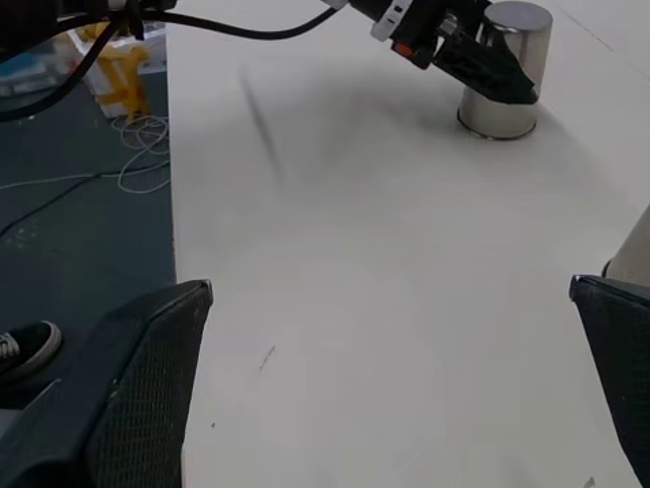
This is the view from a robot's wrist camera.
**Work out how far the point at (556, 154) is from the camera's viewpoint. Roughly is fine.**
Approx. 14in

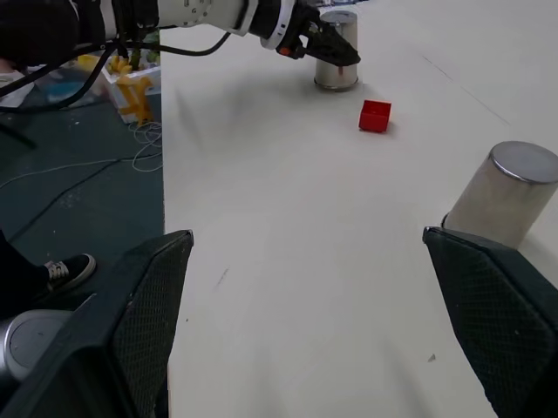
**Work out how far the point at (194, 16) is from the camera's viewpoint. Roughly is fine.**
Approx. 13in

